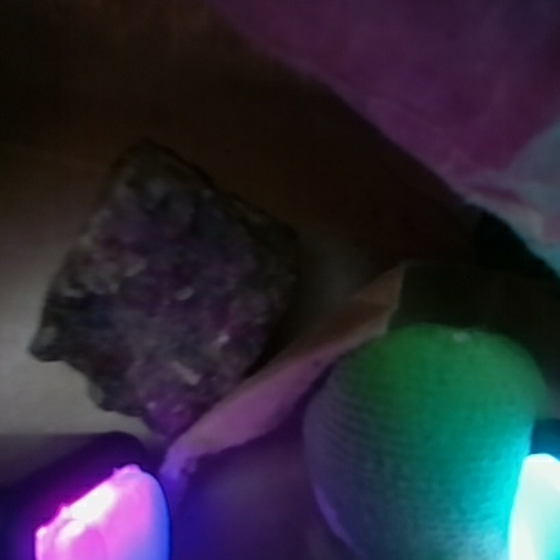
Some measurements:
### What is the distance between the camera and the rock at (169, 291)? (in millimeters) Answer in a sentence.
From the lens, the rock at (169, 291) is about 50 millimeters away.

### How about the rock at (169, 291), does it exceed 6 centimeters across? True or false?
false

